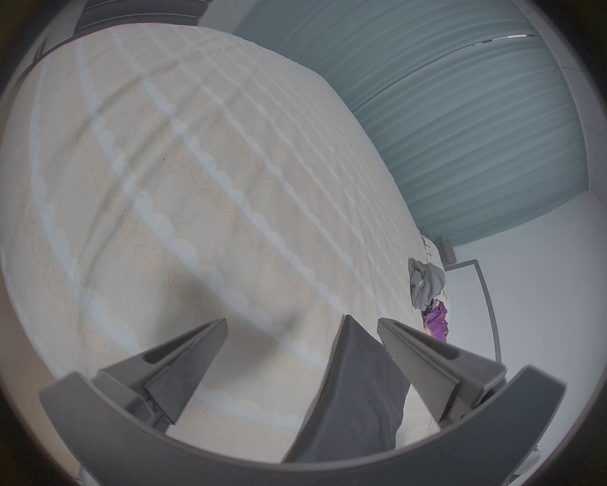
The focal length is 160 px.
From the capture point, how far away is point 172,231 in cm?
10.8

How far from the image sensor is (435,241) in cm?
150.7

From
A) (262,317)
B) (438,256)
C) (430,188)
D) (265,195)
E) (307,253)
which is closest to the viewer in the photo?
(262,317)

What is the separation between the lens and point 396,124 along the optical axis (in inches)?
41.06

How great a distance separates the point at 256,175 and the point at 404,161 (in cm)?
153.0

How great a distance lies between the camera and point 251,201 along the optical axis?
0.170m

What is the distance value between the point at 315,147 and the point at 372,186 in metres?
0.297

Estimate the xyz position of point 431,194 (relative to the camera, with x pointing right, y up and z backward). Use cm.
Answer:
(121.3, 45.6, -125.7)

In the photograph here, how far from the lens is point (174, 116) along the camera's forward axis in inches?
4.82

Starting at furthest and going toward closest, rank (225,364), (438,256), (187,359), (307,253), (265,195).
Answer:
(438,256)
(307,253)
(265,195)
(225,364)
(187,359)

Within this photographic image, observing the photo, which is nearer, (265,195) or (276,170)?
(265,195)

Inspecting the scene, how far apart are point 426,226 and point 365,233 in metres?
1.651

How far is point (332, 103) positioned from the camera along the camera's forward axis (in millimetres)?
631

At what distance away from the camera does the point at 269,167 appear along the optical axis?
20.3 cm

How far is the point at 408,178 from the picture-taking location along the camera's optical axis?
4.194 ft

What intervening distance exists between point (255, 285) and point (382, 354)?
24.0 centimetres

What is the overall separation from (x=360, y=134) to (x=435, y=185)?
99.8 cm

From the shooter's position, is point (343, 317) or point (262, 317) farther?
point (343, 317)

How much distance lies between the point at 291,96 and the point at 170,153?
0.372 metres

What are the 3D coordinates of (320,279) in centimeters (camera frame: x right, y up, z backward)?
(2.3, -4.6, -20.9)

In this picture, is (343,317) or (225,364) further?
(343,317)

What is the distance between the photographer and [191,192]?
12.6 centimetres

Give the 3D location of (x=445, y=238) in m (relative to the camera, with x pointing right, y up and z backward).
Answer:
(1.597, 0.056, -1.467)
